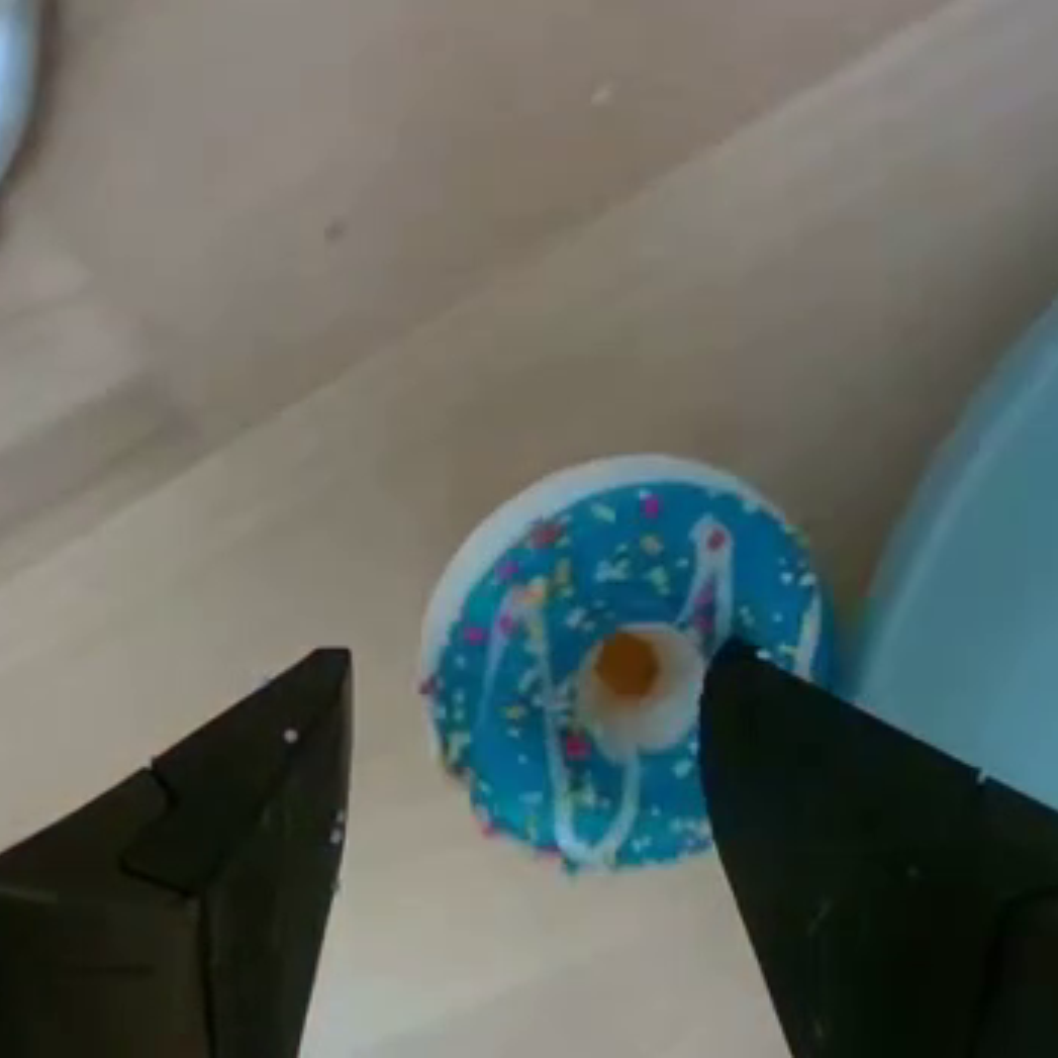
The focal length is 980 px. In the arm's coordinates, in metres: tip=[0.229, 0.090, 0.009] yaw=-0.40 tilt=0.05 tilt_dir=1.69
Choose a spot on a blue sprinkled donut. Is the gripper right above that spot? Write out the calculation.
Blue sprinkled donut: at (632, 665)
Spot straight below the gripper: (496, 693)
Gap right in the picture ≈ 0.013 m
Gap up in the picture ≈ 0.005 m
Picture right, in the arm's axes = (cos(yaw), sin(yaw)) = (cos(-0.40), sin(-0.40)) = (0.921, -0.389)
Picture up, in the arm's axes = (-sin(yaw), cos(yaw)) = (0.389, 0.921)
Move = gap right · picture right + gap up · picture up = 0.013 · (0.921, -0.389) + 0.005 · (0.389, 0.921) = (0.014, 0.000) m
Goal = tip + move = (0.229, 0.090) + (0.014, 0.000) = (0.243, 0.090) m
Distance to move = √(0.014² + 0.000²) = 0.014 m
Lined up (within 0.02 m)? 0.014 < 0.02, so yes
